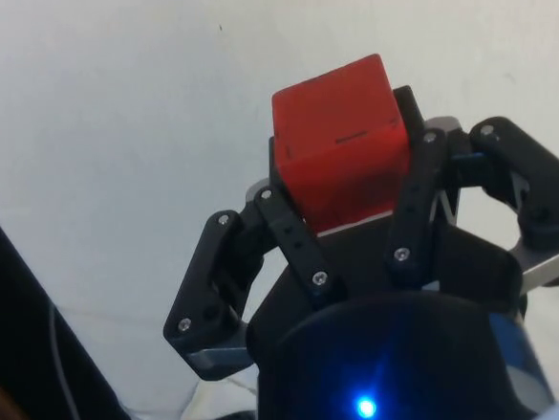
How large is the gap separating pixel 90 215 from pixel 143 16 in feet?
0.797

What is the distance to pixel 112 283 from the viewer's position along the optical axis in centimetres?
71.2

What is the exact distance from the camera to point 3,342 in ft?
3.242

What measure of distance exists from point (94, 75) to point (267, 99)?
156 millimetres

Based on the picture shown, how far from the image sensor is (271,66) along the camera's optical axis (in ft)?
1.699

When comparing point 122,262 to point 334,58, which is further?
point 122,262

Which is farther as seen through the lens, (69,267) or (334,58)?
(69,267)

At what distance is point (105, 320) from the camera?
0.761 metres

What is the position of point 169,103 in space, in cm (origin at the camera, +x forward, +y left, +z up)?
(54.3, 10.2, 9.9)

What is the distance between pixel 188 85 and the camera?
53.1 cm

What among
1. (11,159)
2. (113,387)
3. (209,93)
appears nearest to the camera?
(209,93)

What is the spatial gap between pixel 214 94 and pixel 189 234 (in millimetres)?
186

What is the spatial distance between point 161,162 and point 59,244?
177 millimetres

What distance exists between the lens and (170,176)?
0.601 m

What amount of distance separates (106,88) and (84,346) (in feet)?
1.361

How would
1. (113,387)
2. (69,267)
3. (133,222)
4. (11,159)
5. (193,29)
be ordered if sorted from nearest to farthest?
(193,29)
(11,159)
(133,222)
(69,267)
(113,387)

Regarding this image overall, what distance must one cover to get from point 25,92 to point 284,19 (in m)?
0.246

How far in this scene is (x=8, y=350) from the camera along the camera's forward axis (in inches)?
39.40

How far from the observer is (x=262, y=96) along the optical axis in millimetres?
538

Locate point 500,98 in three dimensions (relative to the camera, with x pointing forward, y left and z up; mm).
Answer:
(543, -204, 103)

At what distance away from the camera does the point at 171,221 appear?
2.109 feet

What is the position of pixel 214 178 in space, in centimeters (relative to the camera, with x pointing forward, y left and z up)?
(60.3, 6.8, 3.3)

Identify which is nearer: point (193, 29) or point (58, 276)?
point (193, 29)
